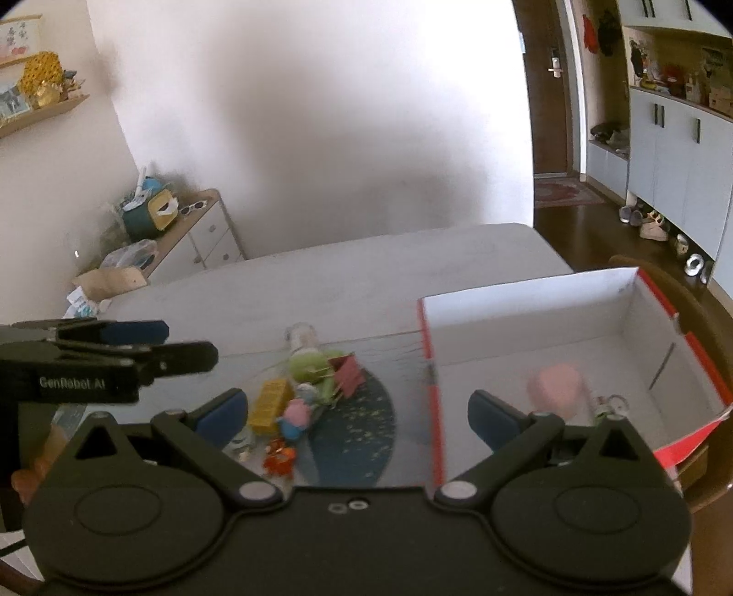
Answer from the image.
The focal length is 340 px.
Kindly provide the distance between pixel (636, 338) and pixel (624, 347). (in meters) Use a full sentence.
The distance of pixel (636, 338) from pixel (624, 347) is about 0.03 m.
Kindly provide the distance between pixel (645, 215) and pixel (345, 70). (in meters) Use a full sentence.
The distance of pixel (645, 215) from pixel (345, 70) is about 2.19 m.
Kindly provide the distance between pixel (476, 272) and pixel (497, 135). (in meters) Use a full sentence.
The distance of pixel (476, 272) from pixel (497, 135) is about 0.88 m.
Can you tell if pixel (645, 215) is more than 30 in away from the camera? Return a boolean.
true
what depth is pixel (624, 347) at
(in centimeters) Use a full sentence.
Along the camera's viewing axis, pixel (624, 347) is 34 cm out.
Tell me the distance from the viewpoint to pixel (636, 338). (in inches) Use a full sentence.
From the lens, pixel (636, 338) is about 12 in away.
